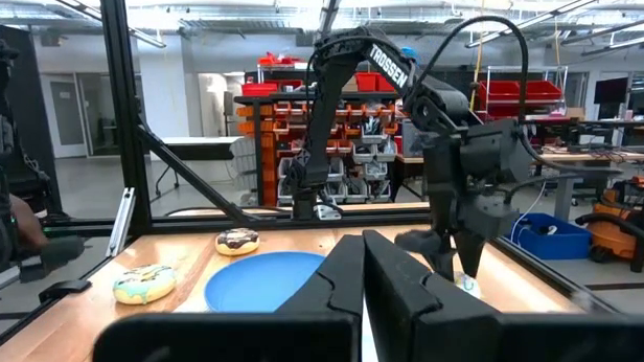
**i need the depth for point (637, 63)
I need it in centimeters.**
Looks like 467 cm.

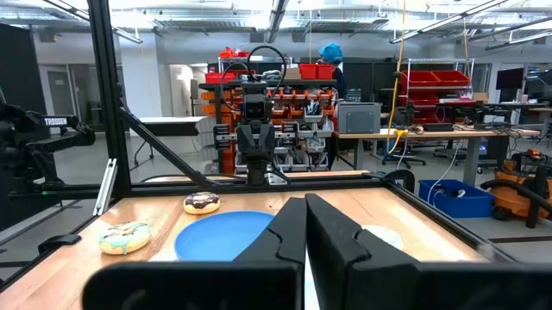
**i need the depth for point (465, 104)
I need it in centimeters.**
Looks like 341 cm.

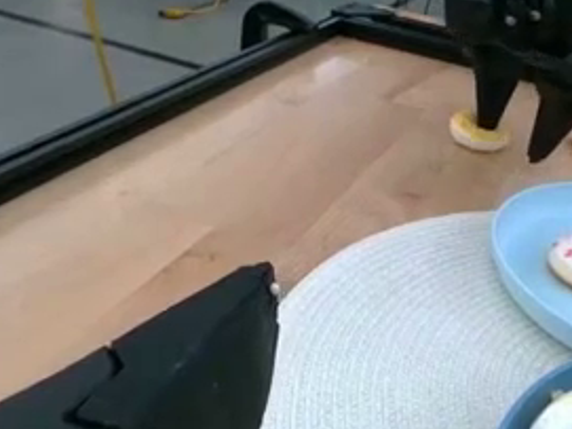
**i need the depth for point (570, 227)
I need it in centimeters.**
Looks like 43 cm.

